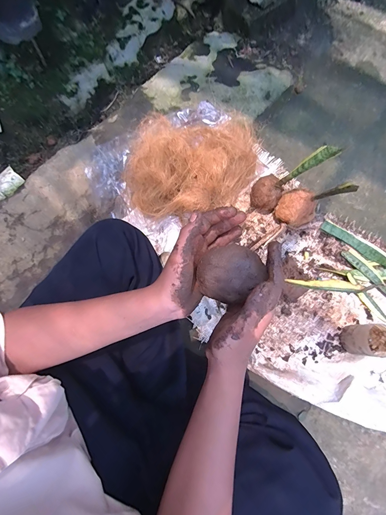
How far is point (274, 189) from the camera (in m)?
0.59
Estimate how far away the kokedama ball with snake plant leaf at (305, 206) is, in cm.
64.6
